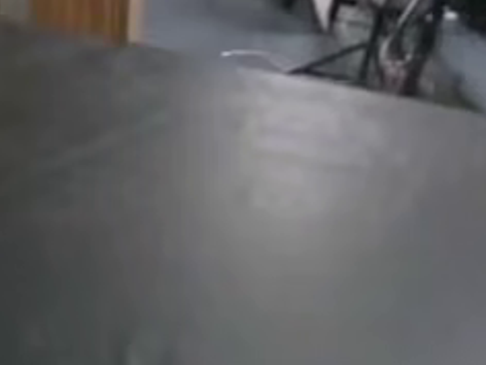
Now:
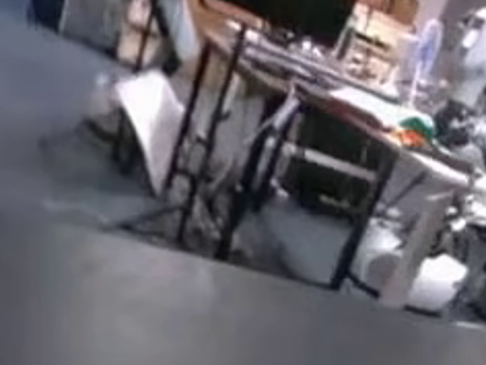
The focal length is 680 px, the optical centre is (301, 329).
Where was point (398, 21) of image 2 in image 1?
out of view
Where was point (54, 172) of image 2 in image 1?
[222, 14]
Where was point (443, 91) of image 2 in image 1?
out of view
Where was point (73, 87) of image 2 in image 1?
out of view
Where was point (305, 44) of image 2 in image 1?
out of view
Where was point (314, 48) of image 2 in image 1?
out of view
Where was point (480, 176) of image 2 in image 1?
out of view
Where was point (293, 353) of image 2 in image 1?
out of view
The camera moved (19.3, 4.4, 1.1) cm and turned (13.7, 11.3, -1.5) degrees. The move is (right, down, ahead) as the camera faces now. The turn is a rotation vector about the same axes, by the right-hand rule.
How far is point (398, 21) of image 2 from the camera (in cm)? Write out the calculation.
In image 1: out of view, so can't triangulate
Estimated depth ≈ 673.6 cm
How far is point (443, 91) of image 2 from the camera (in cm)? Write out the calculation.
In image 1: out of view, so can't triangulate
Estimated depth ≈ 299.3 cm
